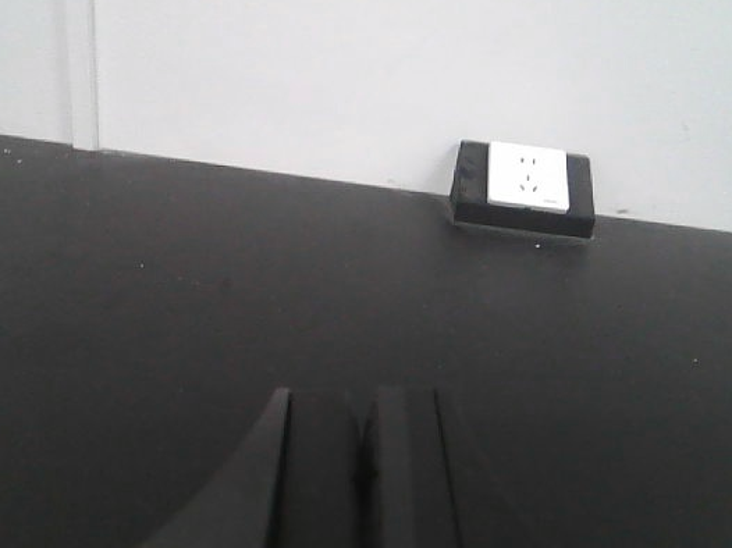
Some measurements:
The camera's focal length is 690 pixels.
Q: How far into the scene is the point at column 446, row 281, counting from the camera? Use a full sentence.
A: In this image, the depth of the point at column 446, row 281 is roughly 59 centimetres.
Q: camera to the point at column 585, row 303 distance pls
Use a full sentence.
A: From the viewpoint of this photo, the point at column 585, row 303 is 58 centimetres away.
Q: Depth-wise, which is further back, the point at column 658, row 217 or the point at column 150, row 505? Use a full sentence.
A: Between the point at column 658, row 217 and the point at column 150, row 505, the object deeper in the scene is the point at column 658, row 217.
